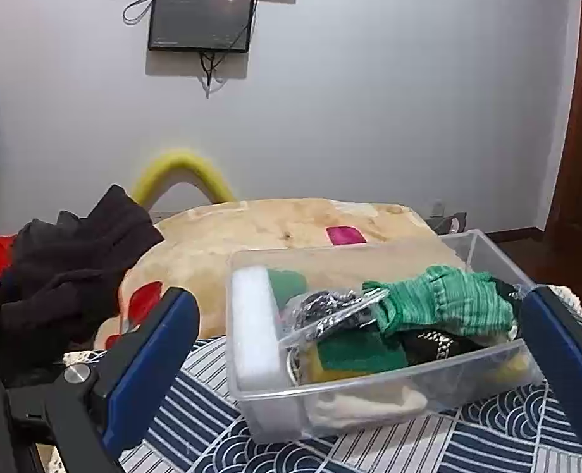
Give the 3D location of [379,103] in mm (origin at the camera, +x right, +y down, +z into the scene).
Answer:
(378, -580, 1596)

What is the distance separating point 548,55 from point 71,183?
8.281 feet

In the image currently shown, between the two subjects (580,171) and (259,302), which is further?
(580,171)

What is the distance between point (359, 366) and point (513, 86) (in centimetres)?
203.7

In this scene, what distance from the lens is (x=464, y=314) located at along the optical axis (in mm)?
252

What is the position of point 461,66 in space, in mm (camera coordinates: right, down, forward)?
(801, -809, 1597)

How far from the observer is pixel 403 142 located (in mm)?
1704

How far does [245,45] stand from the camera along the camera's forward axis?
1321 millimetres

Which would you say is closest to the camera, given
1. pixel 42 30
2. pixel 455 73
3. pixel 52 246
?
pixel 52 246

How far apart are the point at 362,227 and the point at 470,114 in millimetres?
1213

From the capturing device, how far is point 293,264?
0.357m

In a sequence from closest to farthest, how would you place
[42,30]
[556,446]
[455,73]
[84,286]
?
[556,446] → [84,286] → [42,30] → [455,73]

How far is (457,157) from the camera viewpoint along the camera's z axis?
5.933ft

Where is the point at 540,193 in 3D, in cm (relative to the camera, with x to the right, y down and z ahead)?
(155.3, -23.6, 206.8)

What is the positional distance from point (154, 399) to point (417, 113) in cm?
179.0

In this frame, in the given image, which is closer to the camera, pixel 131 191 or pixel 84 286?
pixel 84 286

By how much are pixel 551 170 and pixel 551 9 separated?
99.3cm

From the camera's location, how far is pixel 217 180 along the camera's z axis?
1573mm

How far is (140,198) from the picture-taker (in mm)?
1516

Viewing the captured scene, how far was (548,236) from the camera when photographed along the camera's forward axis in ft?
6.731

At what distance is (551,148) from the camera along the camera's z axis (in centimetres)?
193.7

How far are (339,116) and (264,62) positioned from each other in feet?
1.307

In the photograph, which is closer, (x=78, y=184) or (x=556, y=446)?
(x=556, y=446)
